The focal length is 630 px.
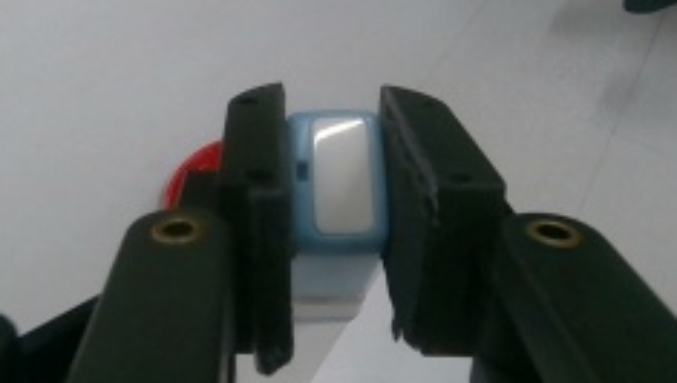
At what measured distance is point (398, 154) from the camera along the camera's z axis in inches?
4.00

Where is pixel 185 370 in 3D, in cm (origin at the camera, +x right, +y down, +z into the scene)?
(-1.4, 1.7, 5.7)

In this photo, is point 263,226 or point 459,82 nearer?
point 263,226

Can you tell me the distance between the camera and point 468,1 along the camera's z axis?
0.373 m

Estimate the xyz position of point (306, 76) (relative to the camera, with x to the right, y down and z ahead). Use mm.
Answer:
(-17, -58, 314)

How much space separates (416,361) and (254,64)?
0.168 meters

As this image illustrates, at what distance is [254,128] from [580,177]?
22.8cm

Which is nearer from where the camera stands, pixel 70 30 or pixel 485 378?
pixel 485 378

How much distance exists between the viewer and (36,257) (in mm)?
230

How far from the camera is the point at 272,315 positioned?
9.1cm

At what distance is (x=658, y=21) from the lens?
0.383 meters

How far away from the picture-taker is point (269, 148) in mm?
97

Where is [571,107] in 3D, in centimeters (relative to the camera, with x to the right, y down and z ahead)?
(11.6, -4.2, 32.4)

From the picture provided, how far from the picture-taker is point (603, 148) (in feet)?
1.014

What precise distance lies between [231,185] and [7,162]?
0.211m

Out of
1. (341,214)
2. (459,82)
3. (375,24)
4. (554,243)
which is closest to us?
(554,243)

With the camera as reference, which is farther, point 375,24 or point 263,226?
point 375,24

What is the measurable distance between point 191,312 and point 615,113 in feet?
1.010

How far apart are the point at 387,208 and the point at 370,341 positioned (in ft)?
0.437

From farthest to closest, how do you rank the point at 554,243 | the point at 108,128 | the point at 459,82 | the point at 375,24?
the point at 375,24
the point at 459,82
the point at 108,128
the point at 554,243

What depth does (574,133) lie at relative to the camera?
31.2 cm

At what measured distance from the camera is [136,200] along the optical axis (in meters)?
0.253
